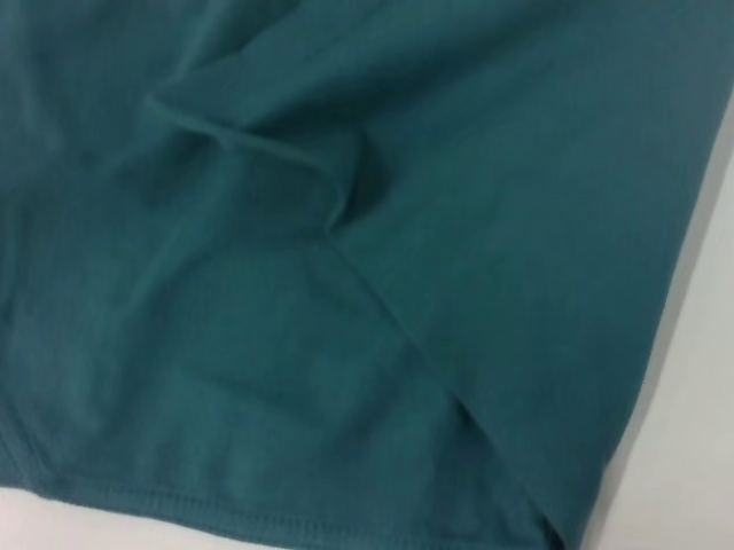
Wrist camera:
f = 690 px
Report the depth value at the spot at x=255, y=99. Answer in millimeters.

Roughly 203 millimeters.

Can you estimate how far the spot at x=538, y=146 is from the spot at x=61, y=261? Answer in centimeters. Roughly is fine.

About 15 centimeters.

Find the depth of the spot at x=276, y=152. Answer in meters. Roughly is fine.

The spot at x=276, y=152 sits about 0.20 meters away.

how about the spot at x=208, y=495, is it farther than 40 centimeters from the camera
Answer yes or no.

No

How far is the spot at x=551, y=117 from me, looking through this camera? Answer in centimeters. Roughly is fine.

It's about 20 centimeters away.

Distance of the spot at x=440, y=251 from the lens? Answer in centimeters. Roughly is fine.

That's 20 centimeters.

